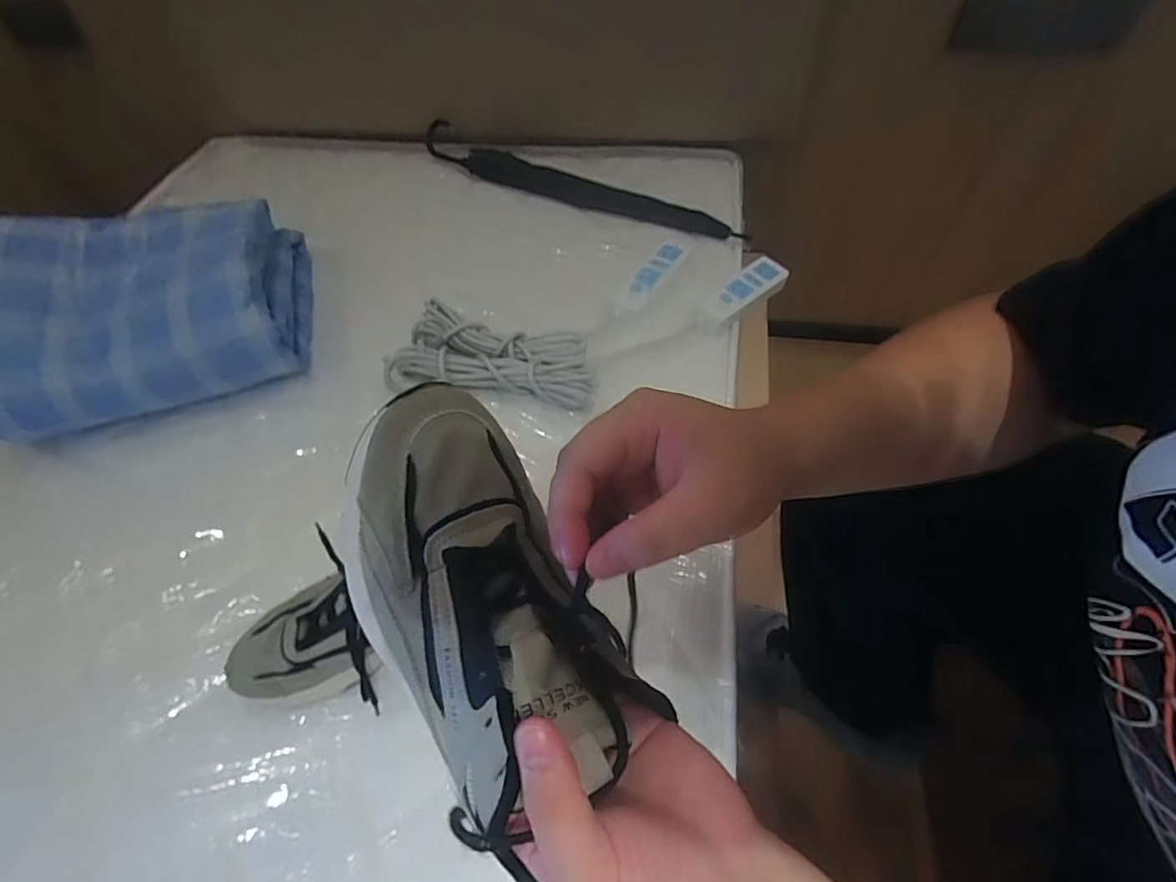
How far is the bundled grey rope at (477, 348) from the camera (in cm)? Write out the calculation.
Endpoints: (384, 363), (593, 386)
Actual size ≈ 28.6 cm
Size in the image = √((593 − 384)² + (386 − 363)²) = 210 px
Focal length ≈ 550 px
Depth = focal length × actual size ÷ size in the image = 550 × 28.6 ÷ 210 = 74.9 cm
